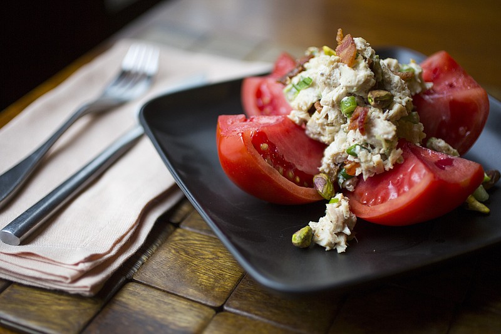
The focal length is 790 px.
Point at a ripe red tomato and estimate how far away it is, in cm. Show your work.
Pixel: (415, 187)
Opposite edges: (350, 206), (481, 168)
Apparent size = √((481 − 350)² + (206 − 168)²) = 136 px
Real size ≈ 6.8 cm
Distance from the camera = focal length × real size ÷ apparent size = 790 × 6.8 ÷ 136 = 39.5 cm
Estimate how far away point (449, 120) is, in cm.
43.9
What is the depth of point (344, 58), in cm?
40.8
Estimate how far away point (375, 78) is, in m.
0.411
